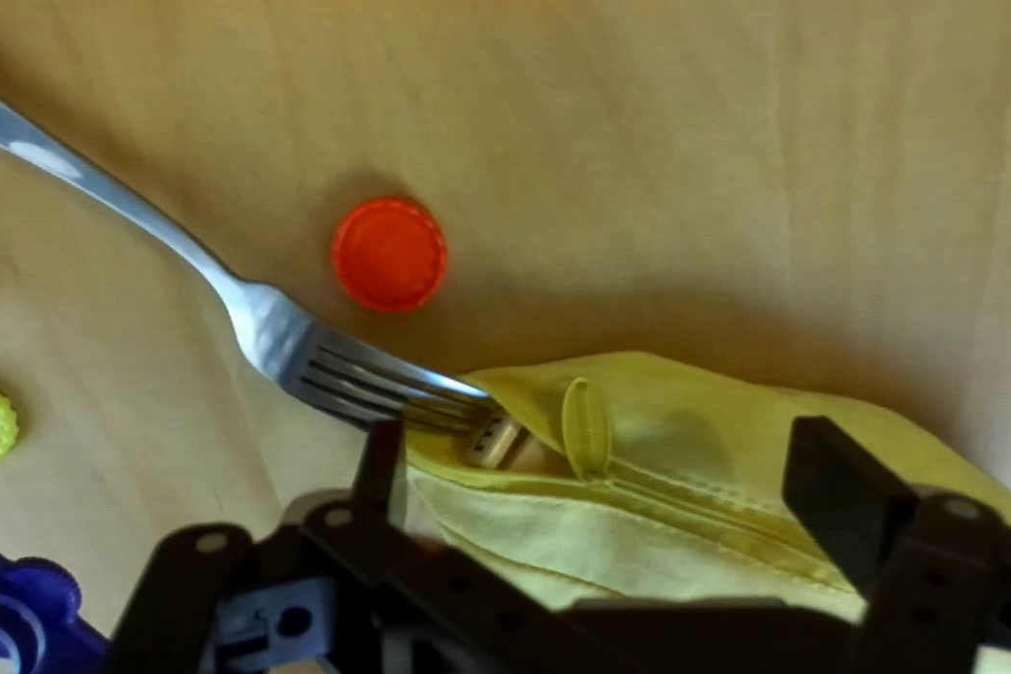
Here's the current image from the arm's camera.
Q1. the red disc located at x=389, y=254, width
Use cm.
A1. 3.3 cm wide.

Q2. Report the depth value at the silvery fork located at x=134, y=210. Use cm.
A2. That's 20.0 cm.

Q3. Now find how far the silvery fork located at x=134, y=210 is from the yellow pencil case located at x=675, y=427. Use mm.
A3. Straight line: 160 mm.

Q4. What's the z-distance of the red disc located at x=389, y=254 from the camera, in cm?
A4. Estimated at 19.6 cm.

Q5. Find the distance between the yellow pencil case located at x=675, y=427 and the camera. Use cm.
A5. Estimated at 18.6 cm.

